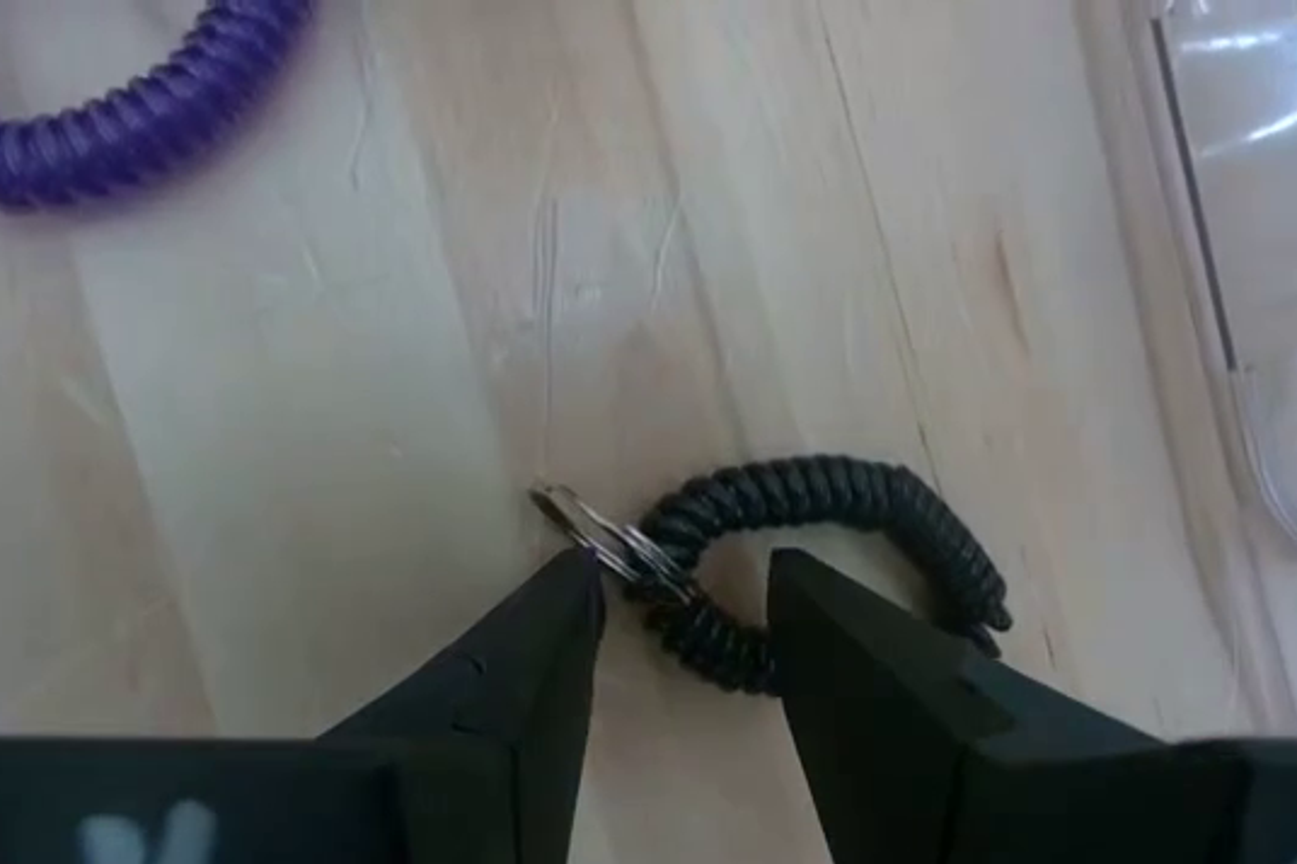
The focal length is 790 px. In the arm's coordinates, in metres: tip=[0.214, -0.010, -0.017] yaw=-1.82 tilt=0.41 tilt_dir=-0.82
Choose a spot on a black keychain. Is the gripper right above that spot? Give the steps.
Black keychain: at (816, 492)
Spot straight below the gripper: (682, 575)
Offset right in the picture ≈ 0.019 m
Offset up in the picture ≈ 0.012 m
Picture right, in the arm's axes = (cos(yaw), sin(yaw)) = (cos(-1.82), sin(-1.82)) = (-0.247, -0.969)
Picture up, in the arm's axes = (-sin(yaw), cos(yaw)) = (0.969, -0.247)
Move = offset right × picture right + offset up × picture up = 0.019 × (-0.247, -0.969) + 0.012 × (0.969, -0.247) = (0.007, -0.021) m
Goal = tip + move = (0.214, -0.010) + (0.007, -0.021) = (0.221, -0.031) m
Length of the move = √(0.007² + (-0.021)²) = 0.022 m
Lined up (within 0.02 m)? 0.022 ≥ 0.02, so no
